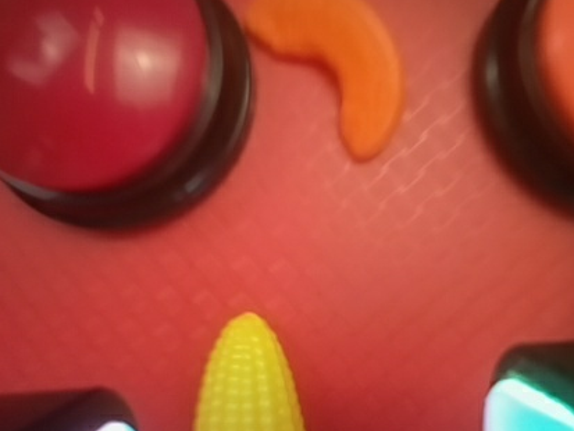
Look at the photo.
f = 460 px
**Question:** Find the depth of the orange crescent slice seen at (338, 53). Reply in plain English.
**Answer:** The orange crescent slice seen at (338, 53) sits 5.4 inches from the camera.

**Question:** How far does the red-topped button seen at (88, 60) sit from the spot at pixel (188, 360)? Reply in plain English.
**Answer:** The straight-line distance between the spot at pixel (188, 360) and the red-topped button seen at (88, 60) is 3.5 inches.

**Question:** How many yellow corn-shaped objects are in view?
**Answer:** There is one yellow corn-shaped object.

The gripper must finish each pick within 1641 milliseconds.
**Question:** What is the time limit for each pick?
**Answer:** The time limit for each pick is 1641 milliseconds.

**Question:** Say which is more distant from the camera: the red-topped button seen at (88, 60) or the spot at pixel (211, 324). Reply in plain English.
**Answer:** Checking the red-topped button seen at (88, 60) against the spot at pixel (211, 324), the farther from the camera turns out to be the spot at pixel (211, 324).

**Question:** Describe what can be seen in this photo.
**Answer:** A red textured surface holds a yellow corn-shaped object, an orange curved piece, and round domed buttons with black bases that are partly cut off by the photo's edges. The corn is near the bottom, and the orange piece is near the top. Parts of the gripper show in the bottom corners.

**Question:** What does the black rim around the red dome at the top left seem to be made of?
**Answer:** Shiny plastic

